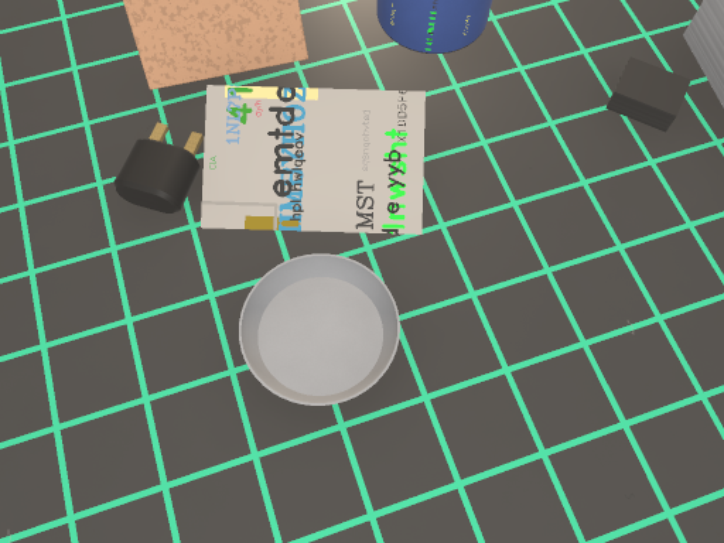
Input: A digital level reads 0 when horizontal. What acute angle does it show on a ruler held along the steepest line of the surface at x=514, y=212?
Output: 0 degrees
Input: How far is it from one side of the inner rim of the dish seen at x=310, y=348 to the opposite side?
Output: 8.0 cm
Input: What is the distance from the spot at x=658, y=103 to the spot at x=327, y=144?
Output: 20.0 cm
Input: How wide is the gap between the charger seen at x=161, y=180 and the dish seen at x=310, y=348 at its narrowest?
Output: 6.7 cm
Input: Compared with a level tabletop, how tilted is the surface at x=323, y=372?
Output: 0 degrees
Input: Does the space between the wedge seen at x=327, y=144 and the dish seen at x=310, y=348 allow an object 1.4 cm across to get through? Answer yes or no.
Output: Yes
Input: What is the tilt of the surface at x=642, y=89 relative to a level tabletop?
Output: 0 degrees
